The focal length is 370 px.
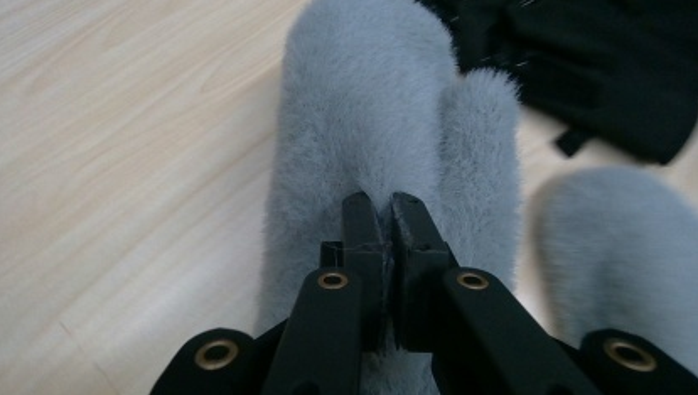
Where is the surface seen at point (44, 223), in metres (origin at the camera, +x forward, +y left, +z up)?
(0.180, 0.152, -0.013)

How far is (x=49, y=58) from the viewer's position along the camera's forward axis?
0.218 meters

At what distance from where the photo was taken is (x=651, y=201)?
185mm

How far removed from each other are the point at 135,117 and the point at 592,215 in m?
0.253

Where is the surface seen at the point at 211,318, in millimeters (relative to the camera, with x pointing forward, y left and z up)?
(168, 63, -56)

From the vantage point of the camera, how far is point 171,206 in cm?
18.7

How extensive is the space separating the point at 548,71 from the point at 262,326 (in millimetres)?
207

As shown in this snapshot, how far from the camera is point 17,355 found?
15.8 centimetres

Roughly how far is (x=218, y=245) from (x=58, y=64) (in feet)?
0.504

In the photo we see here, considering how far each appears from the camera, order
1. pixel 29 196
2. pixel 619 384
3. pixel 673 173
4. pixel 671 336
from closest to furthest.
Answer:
pixel 619 384 → pixel 671 336 → pixel 29 196 → pixel 673 173

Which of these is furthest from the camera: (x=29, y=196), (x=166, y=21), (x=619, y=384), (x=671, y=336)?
(x=166, y=21)

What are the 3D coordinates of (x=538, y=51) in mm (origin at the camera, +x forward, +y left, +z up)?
(219, -114, 87)

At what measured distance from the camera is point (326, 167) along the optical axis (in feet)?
0.456

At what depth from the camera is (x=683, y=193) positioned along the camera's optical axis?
0.676 feet

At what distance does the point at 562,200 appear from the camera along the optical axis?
199 millimetres

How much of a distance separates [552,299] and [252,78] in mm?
204

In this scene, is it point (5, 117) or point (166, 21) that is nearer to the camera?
point (5, 117)

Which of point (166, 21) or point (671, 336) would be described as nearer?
point (671, 336)

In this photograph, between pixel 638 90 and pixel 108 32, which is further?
pixel 108 32

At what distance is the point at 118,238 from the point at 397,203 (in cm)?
14.8

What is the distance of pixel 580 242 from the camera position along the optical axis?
186 millimetres

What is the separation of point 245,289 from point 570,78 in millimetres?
209

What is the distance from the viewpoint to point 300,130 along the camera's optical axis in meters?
0.150
